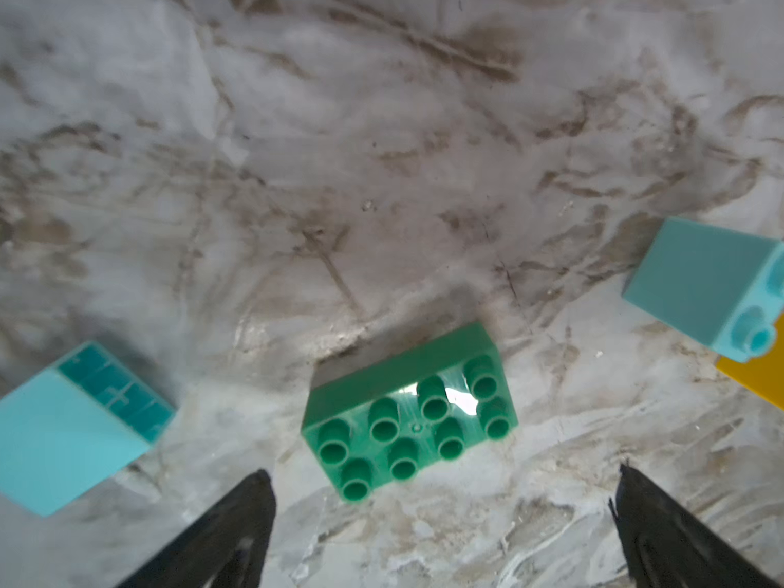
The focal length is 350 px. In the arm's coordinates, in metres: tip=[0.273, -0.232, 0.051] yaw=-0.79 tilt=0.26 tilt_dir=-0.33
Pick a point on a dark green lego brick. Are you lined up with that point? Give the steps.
Dark green lego brick: at (396, 417)
Spot straight below the gripper: (430, 435)
Gap right in the picture ≈ -0.011 m
Gap up in the picture ≈ 0.010 m
Picture right, in the arm's axes = (cos(yaw), sin(yaw)) = (cos(-0.79), sin(-0.79)) = (0.704, -0.710)
Picture up, in the arm's axes = (-sin(yaw), cos(yaw)) = (0.710, 0.704)
Move = gap right · picture right + gap up · picture up = -0.011 · (0.704, -0.710) + 0.010 · (0.710, 0.704) = (-0.001, 0.015) m
Target = tip + move = (0.273, -0.232) + (-0.001, 0.015) = (0.272, -0.217) m
Distance to move = √((-0.001)² + 0.015²) = 0.015 m
Lined up (within 0.02 m)? 0.015 < 0.02, so yes
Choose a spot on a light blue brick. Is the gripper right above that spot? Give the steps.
Light blue brick: at (718, 280)
Spot straight below the gripper: (430, 435)
Gap right in the picture ≈ 0.087 m
Gap up in the picture ≈ 0.046 m
Picture right, in the arm's axes = (cos(yaw), sin(yaw)) = (cos(-0.79), sin(-0.79)) = (0.704, -0.710)
Picture up, in the arm's axes = (-sin(yaw), cos(yaw)) = (0.710, 0.704)
Move = gap right · picture right + gap up · picture up = 0.087 · (0.704, -0.710) + 0.046 · (0.710, 0.704) = (0.094, -0.029) m
Target = tip + move = (0.273, -0.232) + (0.094, -0.029) = (0.367, -0.261) m
Distance to move = √(0.094² + (-0.029)²) = 0.098 m
Lined up (within 0.02 m)? 0.098 ≥ 0.02, so no
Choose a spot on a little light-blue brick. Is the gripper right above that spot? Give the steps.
Little light-blue brick: at (85, 417)
Spot straight below the gripper: (430, 435)
Gap right in the picture ≈ -0.096 m
Gap up in the picture ≈ 0.017 m
Picture right, in the arm's axes = (cos(yaw), sin(yaw)) = (cos(-0.79), sin(-0.79)) = (0.704, -0.710)
Picture up, in the arm's axes = (-sin(yaw), cos(yaw)) = (0.710, 0.704)
Move = gap right · picture right + gap up · picture up = -0.096 · (0.704, -0.710) + 0.017 · (0.710, 0.704) = (-0.056, 0.080) m
Target = tip + move = (0.273, -0.232) + (-0.056, 0.080) = (0.217, -0.152) m
Distance to move = √((-0.056)² + 0.080²) = 0.098 m
Lined up (within 0.02 m)? 0.098 ≥ 0.02, so no
